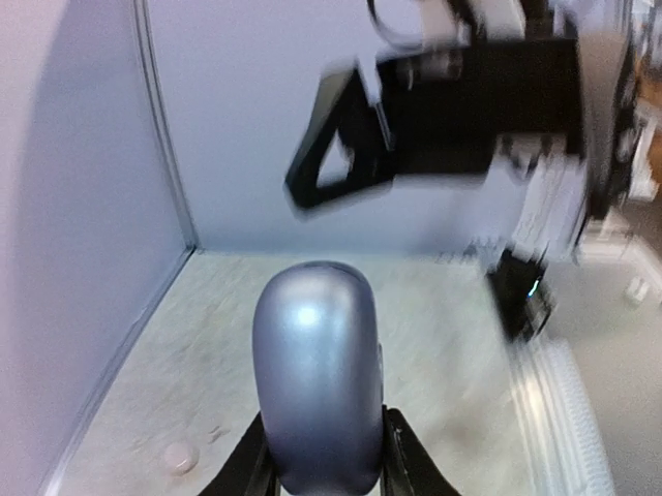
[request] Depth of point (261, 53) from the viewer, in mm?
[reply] approx. 634 mm
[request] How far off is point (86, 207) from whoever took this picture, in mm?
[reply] approx. 537 mm
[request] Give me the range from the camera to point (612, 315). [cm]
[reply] approx. 56.3 cm
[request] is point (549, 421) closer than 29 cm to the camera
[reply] no
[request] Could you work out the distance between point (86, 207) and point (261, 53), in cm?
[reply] approx. 45.3 cm
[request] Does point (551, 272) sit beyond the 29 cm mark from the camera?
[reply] yes
